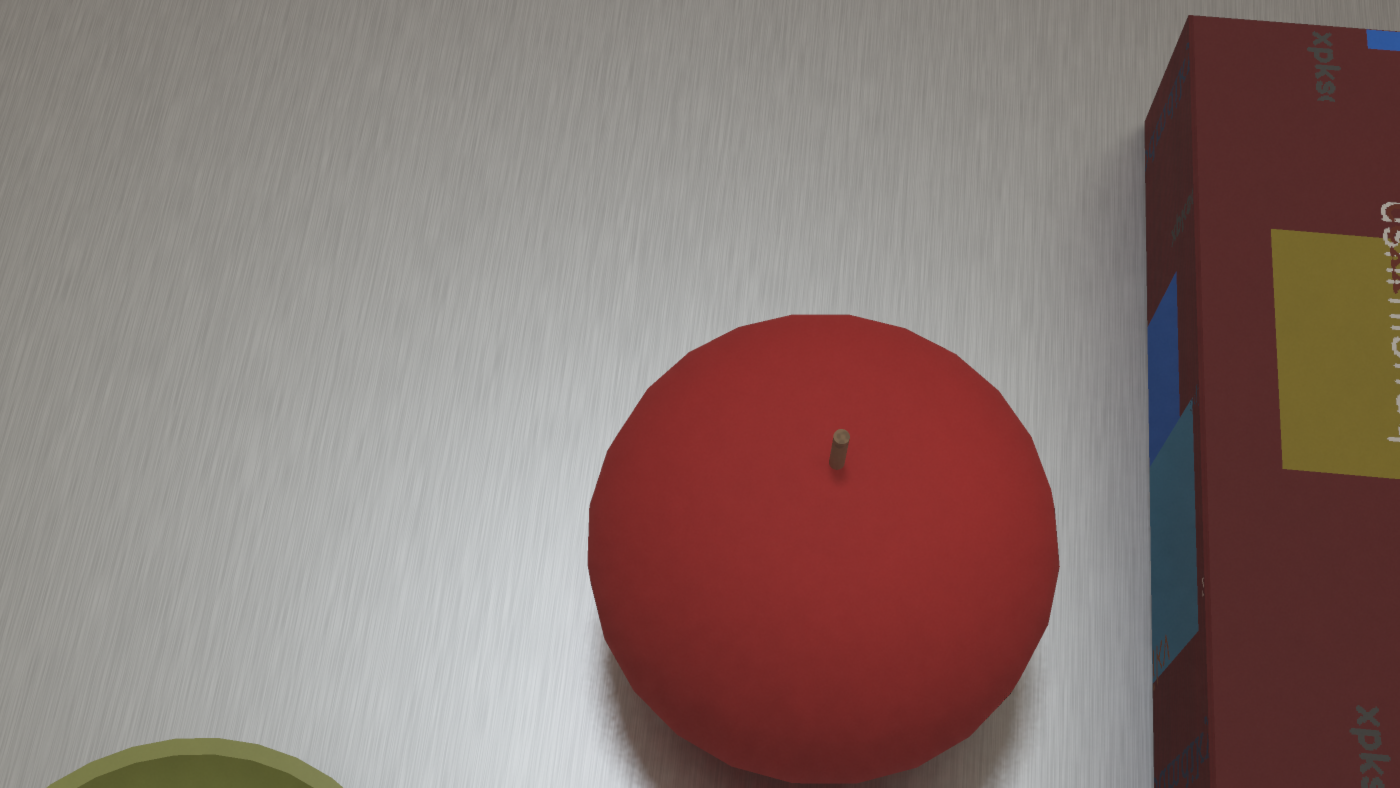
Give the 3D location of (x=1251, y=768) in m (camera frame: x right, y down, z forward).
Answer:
(0.092, 0.062, 0.293)

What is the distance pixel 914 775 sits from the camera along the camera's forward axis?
333 millimetres

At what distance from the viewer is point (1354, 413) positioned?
0.320m

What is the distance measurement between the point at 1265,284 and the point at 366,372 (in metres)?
0.181

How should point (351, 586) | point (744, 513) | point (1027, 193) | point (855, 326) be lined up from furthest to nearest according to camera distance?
point (1027, 193), point (351, 586), point (855, 326), point (744, 513)

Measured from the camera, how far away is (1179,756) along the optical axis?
314 millimetres

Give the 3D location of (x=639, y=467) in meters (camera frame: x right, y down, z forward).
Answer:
(-0.010, 0.012, 0.290)

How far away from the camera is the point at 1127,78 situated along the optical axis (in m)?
0.400

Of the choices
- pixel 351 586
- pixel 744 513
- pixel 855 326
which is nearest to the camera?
pixel 744 513

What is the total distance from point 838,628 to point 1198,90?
147 millimetres

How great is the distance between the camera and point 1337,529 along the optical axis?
1.020 ft

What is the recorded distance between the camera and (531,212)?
0.385 m

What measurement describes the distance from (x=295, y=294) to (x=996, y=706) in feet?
0.570

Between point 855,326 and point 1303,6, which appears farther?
point 1303,6

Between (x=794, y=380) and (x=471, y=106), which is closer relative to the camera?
(x=794, y=380)

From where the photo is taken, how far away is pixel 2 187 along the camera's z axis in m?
0.387

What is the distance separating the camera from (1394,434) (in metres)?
0.319

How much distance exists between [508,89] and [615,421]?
0.087 meters

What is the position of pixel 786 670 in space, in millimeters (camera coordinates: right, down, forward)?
(14, 43, 275)

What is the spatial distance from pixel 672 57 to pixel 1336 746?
0.207 metres

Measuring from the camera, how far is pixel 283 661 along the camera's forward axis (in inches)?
13.45

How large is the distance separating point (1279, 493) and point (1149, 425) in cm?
5.1

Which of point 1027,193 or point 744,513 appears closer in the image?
point 744,513
